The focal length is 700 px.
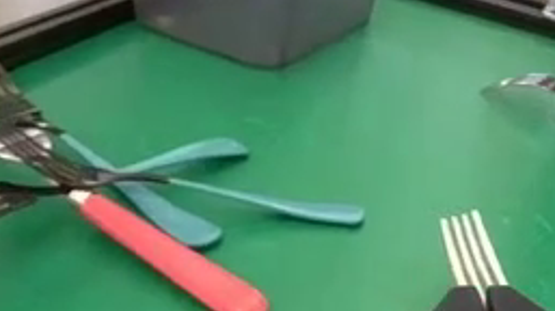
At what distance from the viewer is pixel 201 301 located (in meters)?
0.293

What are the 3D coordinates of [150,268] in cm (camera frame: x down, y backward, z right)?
(4.9, -31.4, -5.3)

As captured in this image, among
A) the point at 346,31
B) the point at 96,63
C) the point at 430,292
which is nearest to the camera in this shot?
the point at 430,292

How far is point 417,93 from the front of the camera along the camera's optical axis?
50.2cm

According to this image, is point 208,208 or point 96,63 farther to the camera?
point 96,63

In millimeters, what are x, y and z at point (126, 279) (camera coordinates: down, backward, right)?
(52, -308, -61)

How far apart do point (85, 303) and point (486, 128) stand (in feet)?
0.940

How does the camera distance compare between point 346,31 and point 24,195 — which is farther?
point 346,31

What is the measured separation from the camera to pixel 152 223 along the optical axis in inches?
13.44

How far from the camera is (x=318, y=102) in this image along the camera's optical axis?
0.470m

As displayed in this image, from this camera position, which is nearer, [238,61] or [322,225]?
[322,225]

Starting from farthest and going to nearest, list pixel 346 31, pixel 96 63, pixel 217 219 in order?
pixel 346 31
pixel 96 63
pixel 217 219

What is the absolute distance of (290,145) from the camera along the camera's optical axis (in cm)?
41.8

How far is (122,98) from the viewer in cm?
44.8

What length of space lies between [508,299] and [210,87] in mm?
390

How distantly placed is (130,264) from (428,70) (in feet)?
1.011

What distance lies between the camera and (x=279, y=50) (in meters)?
0.502

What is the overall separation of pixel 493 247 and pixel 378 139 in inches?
4.60

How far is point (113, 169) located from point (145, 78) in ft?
0.406

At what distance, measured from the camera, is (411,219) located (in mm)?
363

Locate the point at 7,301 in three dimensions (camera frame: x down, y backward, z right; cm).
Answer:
(5.7, -29.3, -10.2)

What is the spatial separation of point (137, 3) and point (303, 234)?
0.268 meters

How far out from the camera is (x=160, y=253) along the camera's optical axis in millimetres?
308
